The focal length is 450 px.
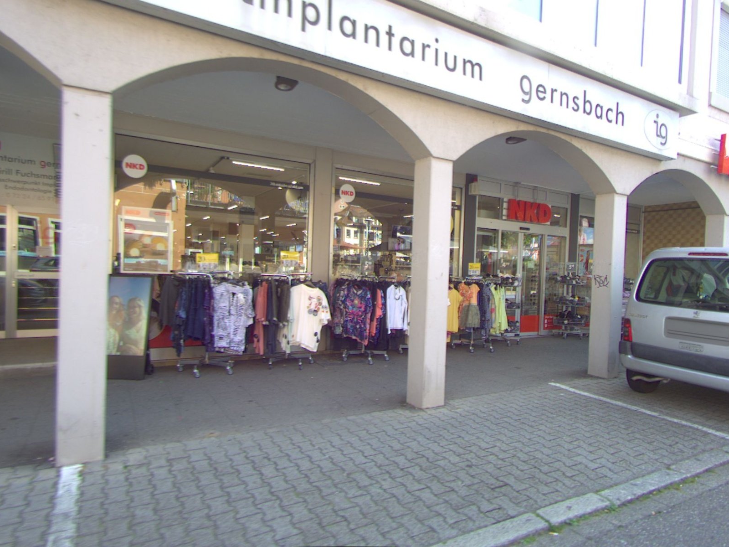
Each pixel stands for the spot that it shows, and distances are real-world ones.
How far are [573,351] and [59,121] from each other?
7973 mm

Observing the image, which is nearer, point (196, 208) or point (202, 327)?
point (202, 327)

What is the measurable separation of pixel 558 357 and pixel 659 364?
2.36 metres

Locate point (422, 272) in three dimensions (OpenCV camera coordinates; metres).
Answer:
(0.62, -0.01, 4.84)

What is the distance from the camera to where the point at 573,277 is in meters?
10.0

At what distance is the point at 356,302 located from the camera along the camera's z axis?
6.66 m

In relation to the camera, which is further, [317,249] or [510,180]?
[510,180]

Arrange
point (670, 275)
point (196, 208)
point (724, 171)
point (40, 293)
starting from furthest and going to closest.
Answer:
point (196, 208) → point (40, 293) → point (724, 171) → point (670, 275)

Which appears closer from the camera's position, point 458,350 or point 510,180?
point 458,350

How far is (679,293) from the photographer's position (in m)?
5.21

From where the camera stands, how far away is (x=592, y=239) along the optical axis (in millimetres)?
6630

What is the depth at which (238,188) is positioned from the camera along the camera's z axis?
10548 millimetres

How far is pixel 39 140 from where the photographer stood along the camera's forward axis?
724 cm

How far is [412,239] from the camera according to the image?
194 inches

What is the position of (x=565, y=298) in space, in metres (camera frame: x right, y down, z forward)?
(4.45, 0.53, 10.10)

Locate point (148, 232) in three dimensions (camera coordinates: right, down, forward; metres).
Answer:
(-3.00, -0.54, 6.14)

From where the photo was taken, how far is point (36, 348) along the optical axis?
19.7 ft

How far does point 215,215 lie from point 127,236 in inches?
454

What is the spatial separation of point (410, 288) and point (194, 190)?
7.79 metres

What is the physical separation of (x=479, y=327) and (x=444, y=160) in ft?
13.0

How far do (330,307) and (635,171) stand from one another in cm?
491

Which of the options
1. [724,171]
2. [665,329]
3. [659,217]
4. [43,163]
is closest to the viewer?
[665,329]

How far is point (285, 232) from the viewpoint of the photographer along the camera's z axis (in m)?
25.2
